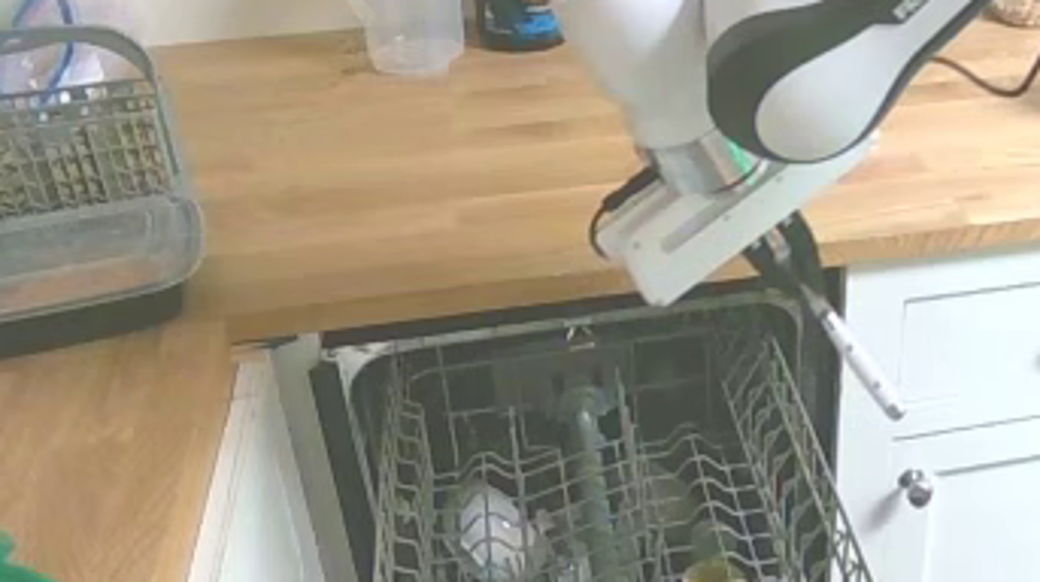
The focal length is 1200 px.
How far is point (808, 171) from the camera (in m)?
0.832
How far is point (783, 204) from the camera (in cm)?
83.7
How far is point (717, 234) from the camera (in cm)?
82.6
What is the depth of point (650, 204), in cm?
80.4
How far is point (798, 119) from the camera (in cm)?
62.8
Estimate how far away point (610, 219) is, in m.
0.802
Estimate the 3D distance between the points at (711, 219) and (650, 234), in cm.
4.6
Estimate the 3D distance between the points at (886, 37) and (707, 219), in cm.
24.4
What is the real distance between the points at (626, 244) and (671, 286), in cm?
5.5
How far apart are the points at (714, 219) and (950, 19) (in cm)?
25.8
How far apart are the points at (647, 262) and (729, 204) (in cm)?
6.9
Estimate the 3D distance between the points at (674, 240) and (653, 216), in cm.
2.9
